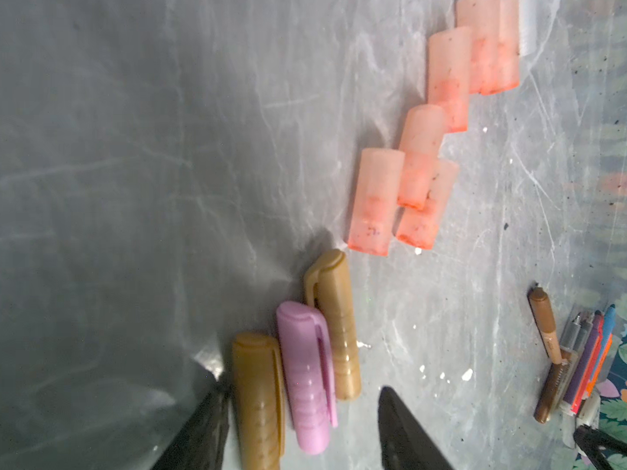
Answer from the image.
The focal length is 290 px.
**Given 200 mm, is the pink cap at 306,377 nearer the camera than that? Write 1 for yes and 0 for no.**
1

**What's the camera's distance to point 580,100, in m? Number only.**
0.232

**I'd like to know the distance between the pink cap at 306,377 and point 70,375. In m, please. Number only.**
0.067

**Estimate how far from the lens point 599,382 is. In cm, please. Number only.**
55.5

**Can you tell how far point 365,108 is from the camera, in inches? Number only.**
4.3

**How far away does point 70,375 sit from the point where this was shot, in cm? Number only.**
6.9

